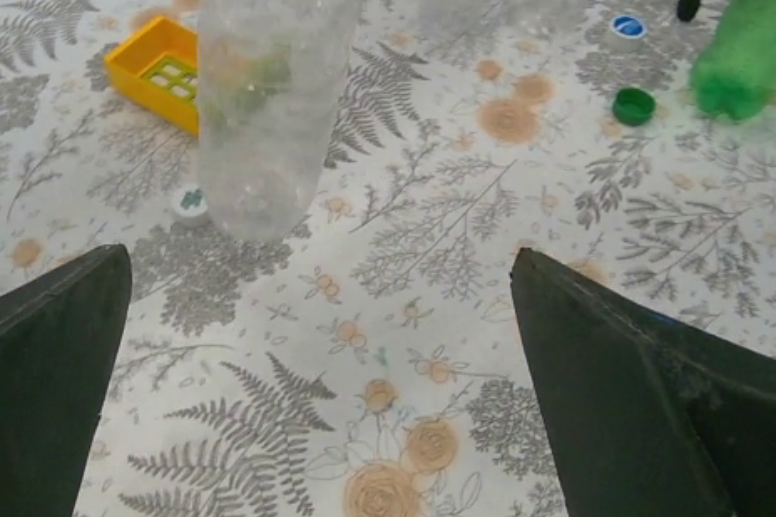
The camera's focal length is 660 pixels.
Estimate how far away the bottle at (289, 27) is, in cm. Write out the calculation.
True span ≈ 6.3 cm
Edge pixels: (199, 18), (354, 35)
Apparent span = √((354 − 199)² + (35 − 18)²) = 156 px
Distance = focal length × true span ÷ apparent span = 660 × 6.3 ÷ 156 = 26.7 cm
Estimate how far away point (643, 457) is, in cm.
9.0
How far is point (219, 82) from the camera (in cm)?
27.9
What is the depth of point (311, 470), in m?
0.356
